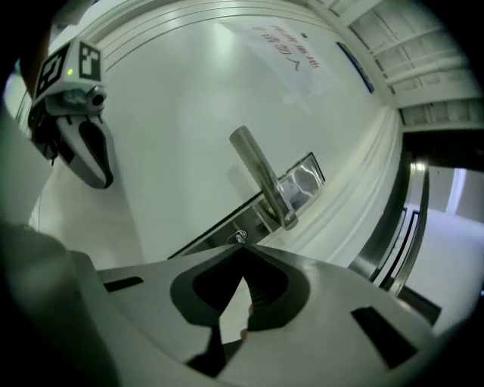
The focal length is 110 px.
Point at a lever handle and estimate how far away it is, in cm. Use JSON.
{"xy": [243, 140], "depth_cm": 9.8}
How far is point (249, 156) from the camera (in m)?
0.104
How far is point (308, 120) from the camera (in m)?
0.187
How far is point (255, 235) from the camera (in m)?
0.179
